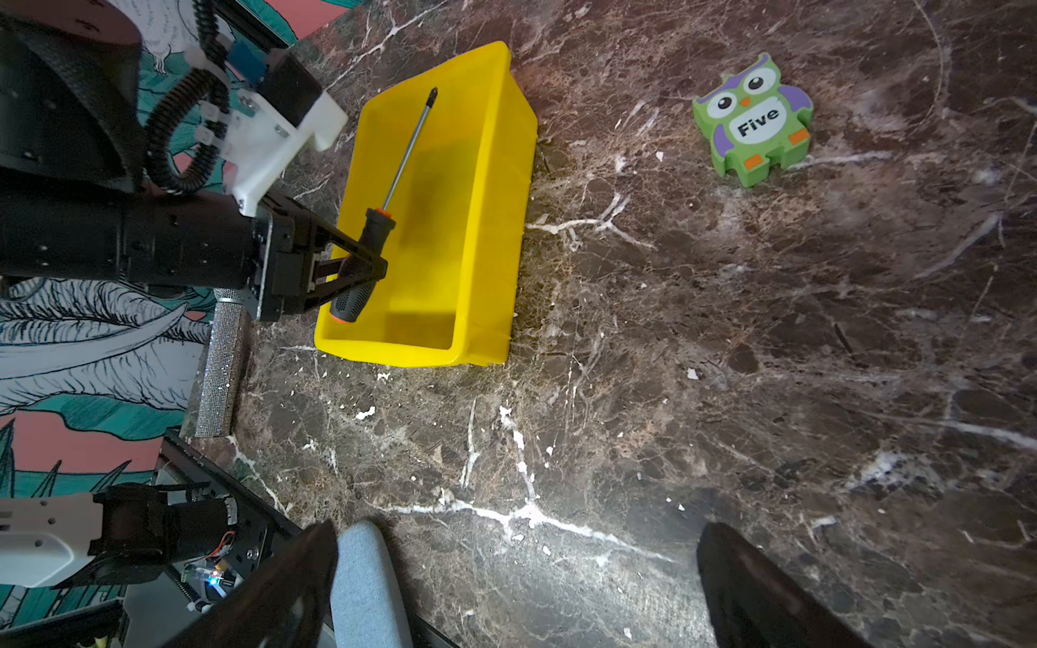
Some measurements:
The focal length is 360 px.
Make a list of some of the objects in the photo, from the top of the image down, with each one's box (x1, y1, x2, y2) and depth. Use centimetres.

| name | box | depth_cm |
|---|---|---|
| yellow plastic bin | [315, 42, 537, 367] | 35.6 |
| green owl toy | [693, 53, 813, 187] | 22.9 |

